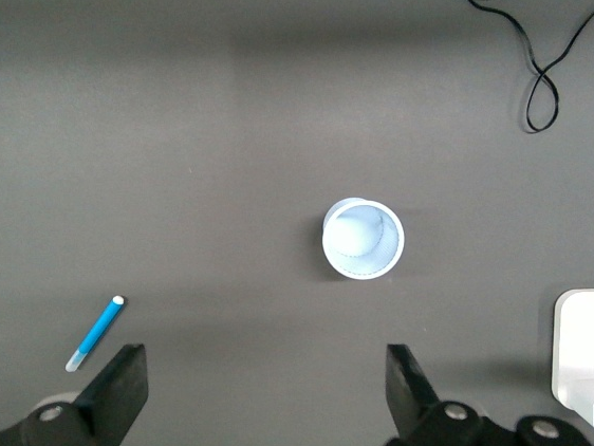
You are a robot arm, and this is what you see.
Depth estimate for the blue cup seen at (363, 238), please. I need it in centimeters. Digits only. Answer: 54.8
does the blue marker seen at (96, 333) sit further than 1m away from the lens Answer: no
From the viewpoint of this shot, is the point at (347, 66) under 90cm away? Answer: yes
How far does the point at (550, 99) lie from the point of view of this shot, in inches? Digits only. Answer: 21.2
